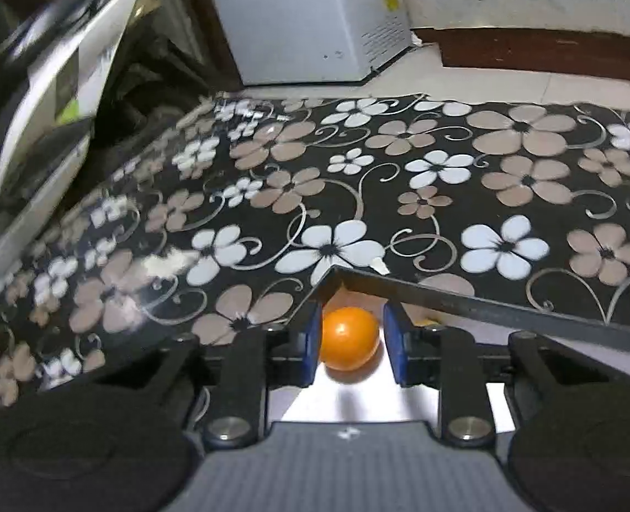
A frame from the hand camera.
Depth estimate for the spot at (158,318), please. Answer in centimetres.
29.5 cm
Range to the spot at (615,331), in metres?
0.133 m
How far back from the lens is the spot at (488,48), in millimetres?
1422 mm
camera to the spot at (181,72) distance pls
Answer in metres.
1.185 m
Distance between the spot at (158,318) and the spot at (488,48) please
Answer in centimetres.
165.9 cm
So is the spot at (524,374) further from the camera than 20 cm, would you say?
No
